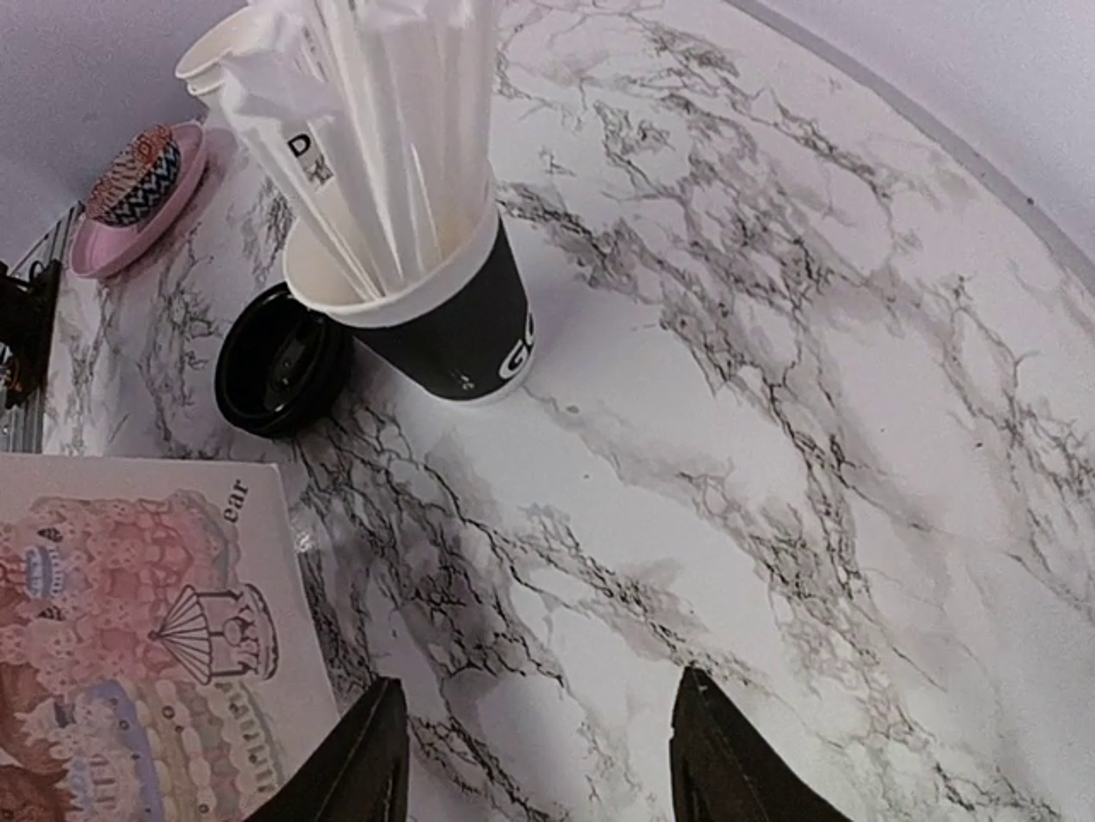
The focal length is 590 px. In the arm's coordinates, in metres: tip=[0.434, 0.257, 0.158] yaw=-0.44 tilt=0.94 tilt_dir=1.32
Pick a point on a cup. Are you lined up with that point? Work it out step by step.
Cup: pixel (454, 333)
Where the gripper would land, going straight down: (626, 688)
Offset right in the picture ≈ -0.049 m
Offset up in the picture ≈ 0.130 m
Picture right, in the arm's axes = (cos(yaw), sin(yaw)) = (cos(-0.44), sin(-0.44)) = (0.905, -0.426)
Picture up, in the arm's axes = (-sin(yaw), cos(yaw)) = (0.426, 0.905)
Move = offset right * picture right + offset up * picture up = -0.049 * (0.905, -0.426) + 0.130 * (0.426, 0.905) = (0.011, 0.139) m
Goal = tip + move = (0.434, 0.257) + (0.011, 0.139) = (0.445, 0.396) m
Distance to move = sqrt(0.011^2 + 0.139^2) = 0.139 m
Lined up (within 0.02 m)? 0.139 >= 0.02, so no
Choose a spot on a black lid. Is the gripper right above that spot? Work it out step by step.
Black lid: pixel (286, 355)
Where the gripper would land, going straight down: (626, 688)
Offset right in the picture ≈ -0.179 m
Offset up in the picture ≈ 0.176 m
Picture right, in the arm's axes = (cos(yaw), sin(yaw)) = (cos(-0.44), sin(-0.44)) = (0.905, -0.426)
Picture up, in the arm's axes = (-sin(yaw), cos(yaw)) = (0.426, 0.905)
Move = offset right * picture right + offset up * picture up = -0.179 * (0.905, -0.426) + 0.176 * (0.426, 0.905) = (-0.087, 0.236) m
Goal = tip + move = (0.434, 0.257) + (-0.087, 0.236) = (0.347, 0.493) m
Distance to move = sqrt((-0.087)^2 + 0.236^2) = 0.252 m
Lined up (within 0.02 m)? 0.252 >= 0.02, so no
